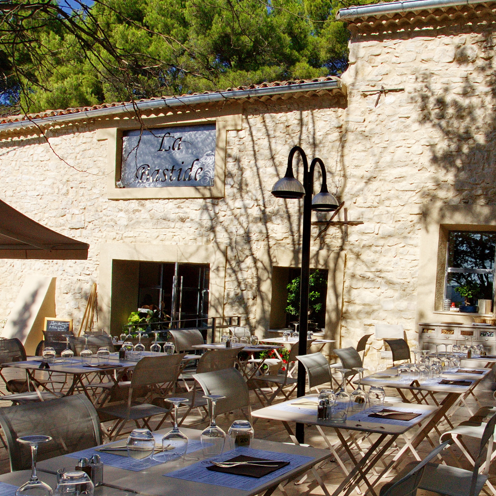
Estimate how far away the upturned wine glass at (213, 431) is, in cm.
261.1
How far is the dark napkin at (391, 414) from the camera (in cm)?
329.1
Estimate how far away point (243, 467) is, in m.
2.248
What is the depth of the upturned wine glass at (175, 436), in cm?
257.8
